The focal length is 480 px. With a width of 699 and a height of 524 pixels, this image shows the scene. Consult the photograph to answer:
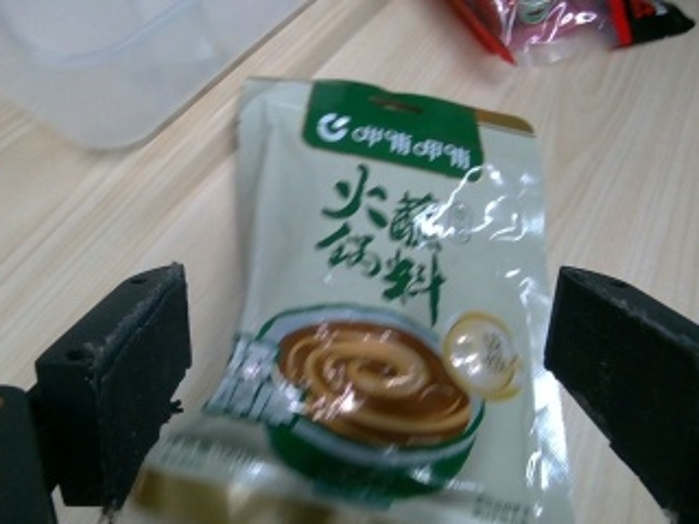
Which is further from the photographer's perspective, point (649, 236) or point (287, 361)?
point (649, 236)

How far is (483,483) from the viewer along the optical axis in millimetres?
137

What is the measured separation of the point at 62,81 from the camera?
189 mm

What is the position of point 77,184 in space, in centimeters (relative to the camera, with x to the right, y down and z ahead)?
(-10.3, -2.9, 17.3)

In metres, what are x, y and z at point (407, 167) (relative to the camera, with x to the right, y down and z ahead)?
(0.022, -0.037, 0.185)

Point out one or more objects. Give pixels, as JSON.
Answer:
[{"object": "clear plastic container", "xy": [86, 53]}]

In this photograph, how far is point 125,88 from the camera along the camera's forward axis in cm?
19.0

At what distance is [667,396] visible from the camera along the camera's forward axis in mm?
71

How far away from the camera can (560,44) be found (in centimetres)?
25.5

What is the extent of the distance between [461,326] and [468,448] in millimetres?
38

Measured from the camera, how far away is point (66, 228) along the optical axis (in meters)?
0.164

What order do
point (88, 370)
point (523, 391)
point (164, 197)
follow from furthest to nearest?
point (164, 197), point (523, 391), point (88, 370)

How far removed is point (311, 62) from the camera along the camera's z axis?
22.2cm

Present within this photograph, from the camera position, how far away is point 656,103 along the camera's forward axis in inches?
9.53

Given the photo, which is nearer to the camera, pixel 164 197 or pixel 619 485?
pixel 619 485

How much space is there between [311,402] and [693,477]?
8.4 centimetres

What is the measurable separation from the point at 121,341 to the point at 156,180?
126 mm

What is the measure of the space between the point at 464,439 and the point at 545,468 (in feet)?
0.095
